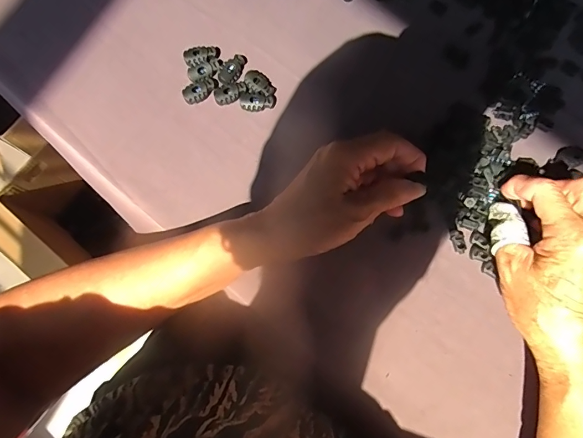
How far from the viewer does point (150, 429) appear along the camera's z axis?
287 millimetres

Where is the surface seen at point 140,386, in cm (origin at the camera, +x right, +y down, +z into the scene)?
(-12.8, 14.2, 34.0)

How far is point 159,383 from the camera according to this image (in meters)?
0.338

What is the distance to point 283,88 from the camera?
14.26 inches

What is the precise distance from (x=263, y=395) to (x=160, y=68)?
11.53 inches

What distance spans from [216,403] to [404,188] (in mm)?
221

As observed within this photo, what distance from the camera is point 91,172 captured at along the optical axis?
34.2cm

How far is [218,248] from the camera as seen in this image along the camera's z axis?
27.4 cm

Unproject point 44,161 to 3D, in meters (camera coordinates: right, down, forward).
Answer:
(-0.441, -0.102, 0.716)

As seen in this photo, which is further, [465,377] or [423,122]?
[423,122]

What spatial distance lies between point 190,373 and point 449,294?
0.744 ft

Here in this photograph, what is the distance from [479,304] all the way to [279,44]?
28.6cm

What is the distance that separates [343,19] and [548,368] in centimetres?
33.0

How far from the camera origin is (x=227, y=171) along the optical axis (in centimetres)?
34.3

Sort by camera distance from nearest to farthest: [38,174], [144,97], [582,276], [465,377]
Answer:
[582,276], [465,377], [144,97], [38,174]

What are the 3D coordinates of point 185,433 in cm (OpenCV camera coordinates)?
(-7.5, 15.2, 28.5)

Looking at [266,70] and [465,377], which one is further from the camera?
[266,70]

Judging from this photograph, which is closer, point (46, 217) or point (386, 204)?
point (386, 204)

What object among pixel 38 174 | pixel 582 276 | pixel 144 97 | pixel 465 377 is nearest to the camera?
pixel 582 276

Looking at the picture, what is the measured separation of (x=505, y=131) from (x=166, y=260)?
0.306m

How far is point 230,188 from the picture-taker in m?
0.338

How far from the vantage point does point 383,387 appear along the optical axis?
0.305 metres

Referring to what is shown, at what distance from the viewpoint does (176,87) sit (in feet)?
1.163
